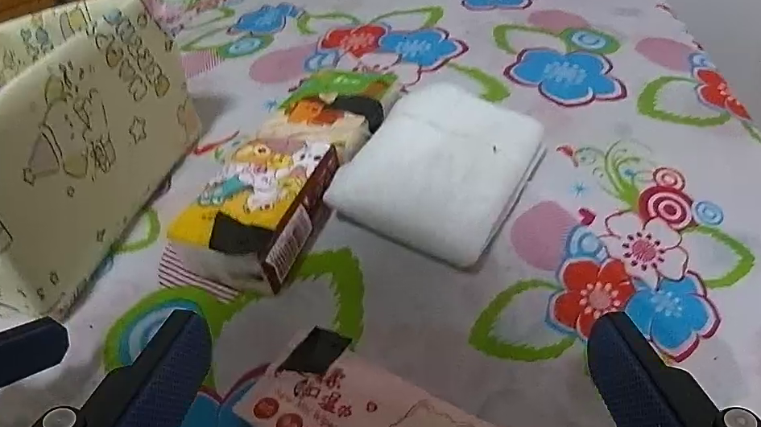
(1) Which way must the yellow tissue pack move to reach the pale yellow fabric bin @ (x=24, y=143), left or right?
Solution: left
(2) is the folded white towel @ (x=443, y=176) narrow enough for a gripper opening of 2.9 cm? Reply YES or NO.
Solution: NO
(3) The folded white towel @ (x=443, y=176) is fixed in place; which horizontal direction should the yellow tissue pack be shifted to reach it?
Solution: right
